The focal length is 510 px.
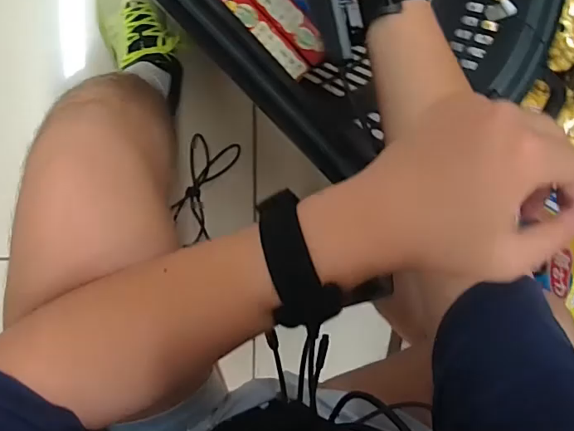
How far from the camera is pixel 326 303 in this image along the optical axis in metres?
0.252

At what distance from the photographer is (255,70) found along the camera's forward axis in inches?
15.61

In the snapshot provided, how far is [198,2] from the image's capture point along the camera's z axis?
36.0 cm

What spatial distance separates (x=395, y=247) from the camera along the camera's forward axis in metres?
0.236

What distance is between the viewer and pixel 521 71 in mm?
500

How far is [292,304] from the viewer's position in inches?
9.63

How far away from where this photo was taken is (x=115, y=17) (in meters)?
0.646

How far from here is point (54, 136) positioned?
1.018ft

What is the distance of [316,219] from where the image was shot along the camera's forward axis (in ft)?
0.814
